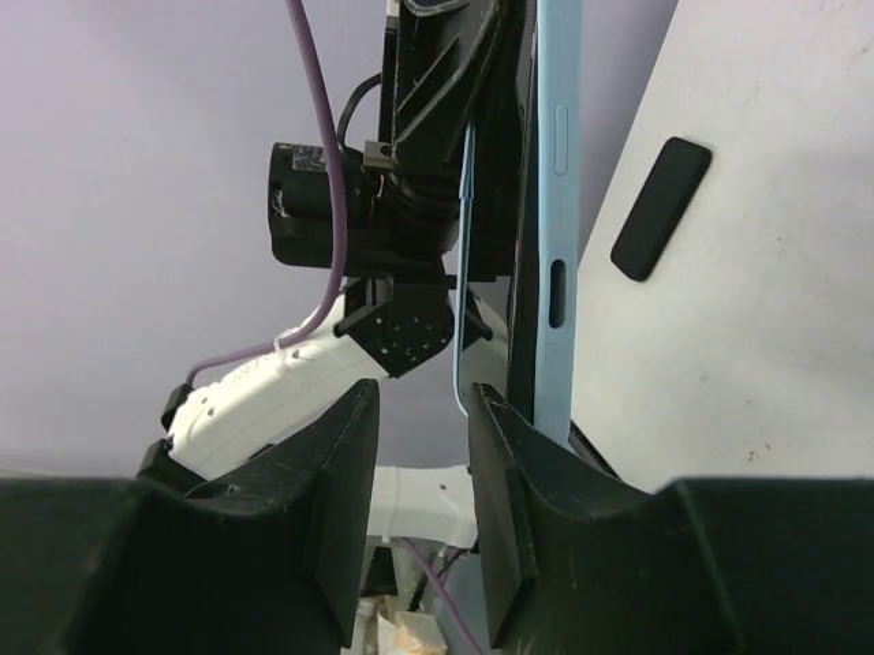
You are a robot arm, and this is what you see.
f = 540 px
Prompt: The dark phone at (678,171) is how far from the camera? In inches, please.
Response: 21.6 inches

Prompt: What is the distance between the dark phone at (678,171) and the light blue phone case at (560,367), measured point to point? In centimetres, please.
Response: 47.4 centimetres

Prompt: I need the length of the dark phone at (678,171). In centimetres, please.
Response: 14.7 centimetres

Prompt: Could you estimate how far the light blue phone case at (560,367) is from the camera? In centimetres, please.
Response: 16.0 centimetres

